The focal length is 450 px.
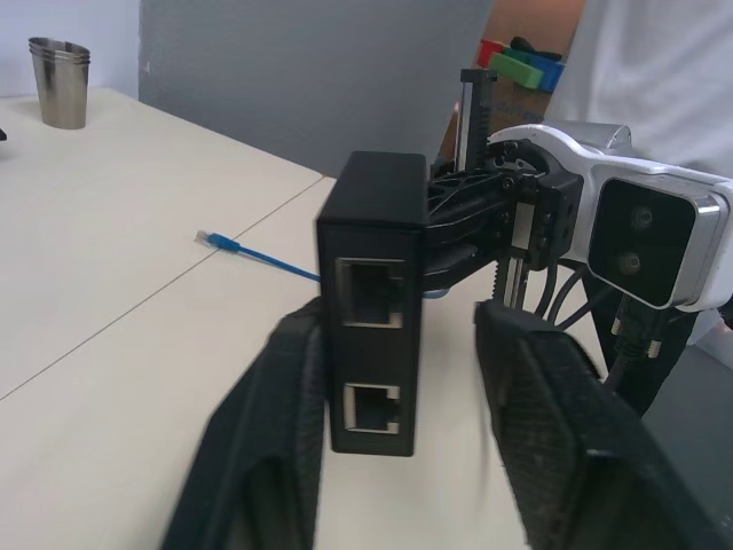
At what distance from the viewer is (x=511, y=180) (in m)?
0.17

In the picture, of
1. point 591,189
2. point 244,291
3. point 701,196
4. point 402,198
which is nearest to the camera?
point 402,198

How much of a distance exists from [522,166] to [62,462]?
25.8 cm

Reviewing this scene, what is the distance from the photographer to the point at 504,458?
8.7cm

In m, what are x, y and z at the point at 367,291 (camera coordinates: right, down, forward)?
(0.000, 0.003, 0.085)

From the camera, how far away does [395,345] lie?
89 mm

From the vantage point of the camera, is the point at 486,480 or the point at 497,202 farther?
the point at 486,480

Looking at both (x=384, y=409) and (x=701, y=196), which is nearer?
(x=384, y=409)

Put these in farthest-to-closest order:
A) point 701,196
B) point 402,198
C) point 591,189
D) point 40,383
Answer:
point 40,383
point 591,189
point 701,196
point 402,198

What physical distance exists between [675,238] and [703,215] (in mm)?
11

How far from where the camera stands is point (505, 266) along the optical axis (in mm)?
183

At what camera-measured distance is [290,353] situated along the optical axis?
0.255 feet

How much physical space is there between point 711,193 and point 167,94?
0.81m

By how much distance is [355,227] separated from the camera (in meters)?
0.08

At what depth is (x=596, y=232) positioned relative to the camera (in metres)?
0.17

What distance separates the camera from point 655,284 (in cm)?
15.3

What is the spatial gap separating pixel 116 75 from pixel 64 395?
0.66 m

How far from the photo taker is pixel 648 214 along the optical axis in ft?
0.49

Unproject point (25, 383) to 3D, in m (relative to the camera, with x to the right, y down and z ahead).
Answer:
(-0.192, 0.060, 0.251)

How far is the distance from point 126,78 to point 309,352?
0.85m

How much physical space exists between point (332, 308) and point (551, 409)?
1.65 inches

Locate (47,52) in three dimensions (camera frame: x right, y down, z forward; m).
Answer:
(-0.355, -0.251, 0.496)

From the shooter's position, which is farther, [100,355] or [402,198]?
[100,355]
